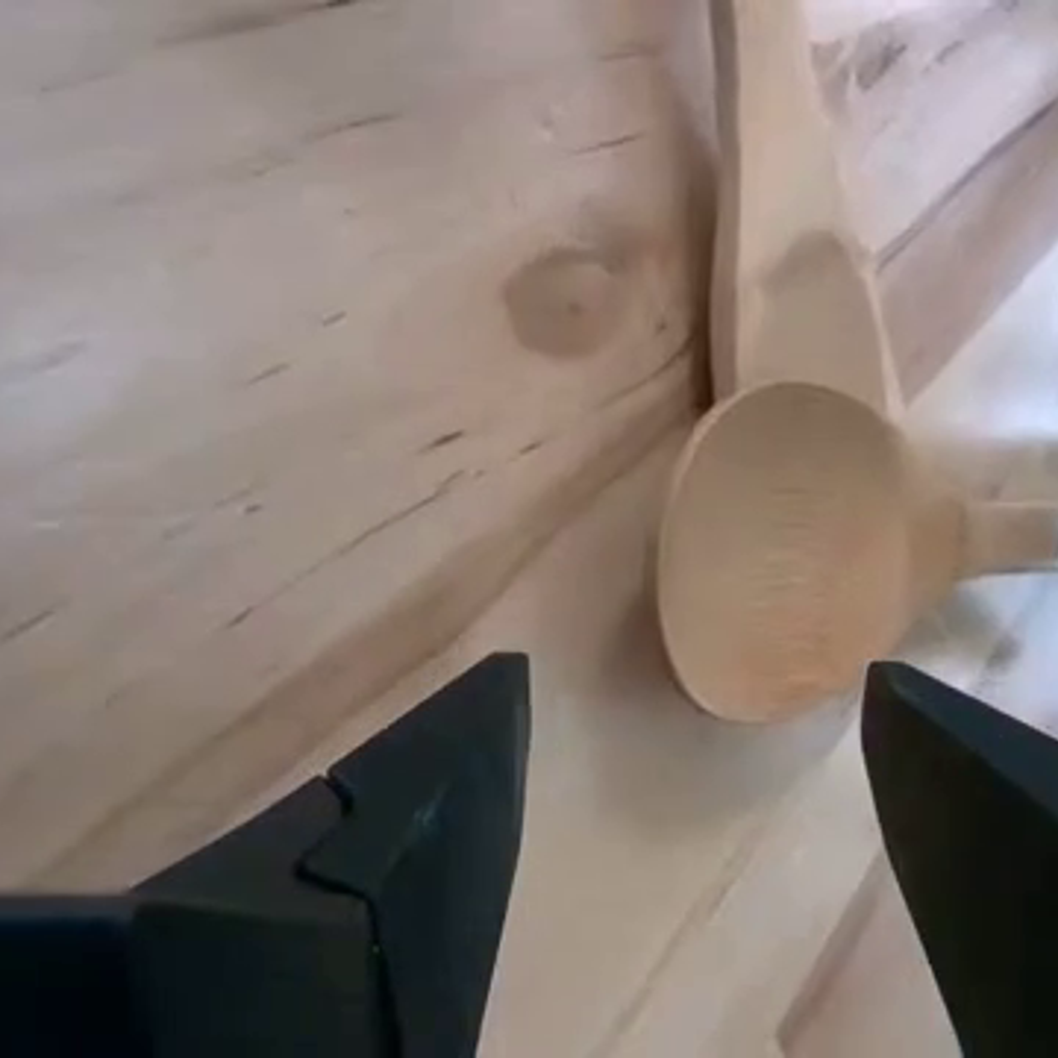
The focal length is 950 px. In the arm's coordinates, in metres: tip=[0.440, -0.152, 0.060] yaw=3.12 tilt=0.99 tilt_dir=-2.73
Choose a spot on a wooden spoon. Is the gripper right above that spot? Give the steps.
Wooden spoon: pixel (797, 333)
Going straight down, the gripper lands at: (446, 675)
Gap right in the image ≈ 0.074 m
Gap up in the image ≈ 0.059 m
Image right, in the arm's axes = (cos(yaw), sin(yaw)) = (cos(3.12), sin(3.12)) = (-1.000, 0.022)
Image up, in the arm's axes = (-sin(yaw), cos(yaw)) = (-0.022, -1.000)
Move = gap right * image right + gap up * image up = 0.074 * (-1.000, 0.022) + 0.059 * (-0.022, -1.000) = (-0.075, -0.057) m
Target = tip + move = (0.440, -0.152) + (-0.075, -0.057) = (0.365, -0.209) m
Length of the move = sqrt((-0.075)^2 + (-0.057)^2) = 0.094 m
Lined up (within 0.02 m)? 0.094 >= 0.02, so no
